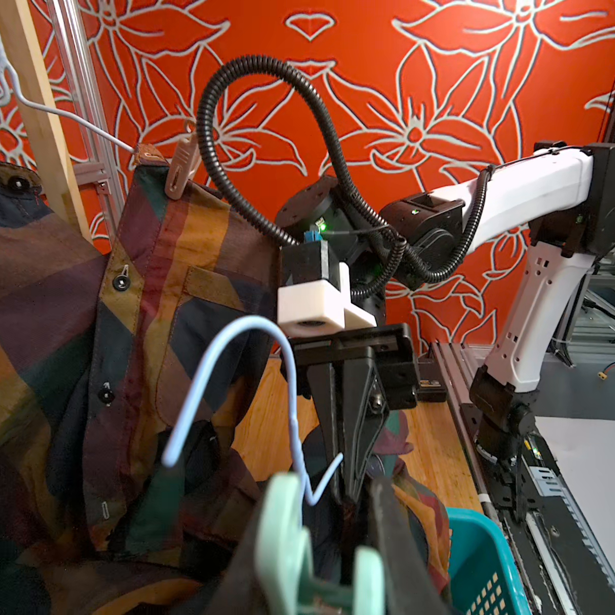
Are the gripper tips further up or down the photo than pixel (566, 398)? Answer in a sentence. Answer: In the photo, the gripper tips appear further down.
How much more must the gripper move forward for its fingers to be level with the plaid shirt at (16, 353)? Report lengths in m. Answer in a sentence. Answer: The approach-axis offset between the TCP and the plaid shirt at (16, 353) is 0.15 m.
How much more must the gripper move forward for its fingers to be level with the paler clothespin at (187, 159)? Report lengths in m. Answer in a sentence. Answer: The approach-axis offset between the TCP and the paler clothespin at (187, 159) is 0.21 m.
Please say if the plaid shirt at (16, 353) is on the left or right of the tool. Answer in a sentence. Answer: In this image, the plaid shirt at (16, 353) sits on the gripper's left.
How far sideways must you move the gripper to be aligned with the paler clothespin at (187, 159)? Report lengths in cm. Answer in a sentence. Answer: Seen from the wrist camera, the paler clothespin at (187, 159) is offset from the fingertips by 11 cm left.
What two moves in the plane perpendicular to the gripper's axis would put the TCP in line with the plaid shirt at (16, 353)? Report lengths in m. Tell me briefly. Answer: Move 0.24 m left and 0.06 m down.
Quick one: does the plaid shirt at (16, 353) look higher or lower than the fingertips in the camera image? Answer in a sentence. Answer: In the camera image, the plaid shirt at (16, 353) appears higher than the fingertips.
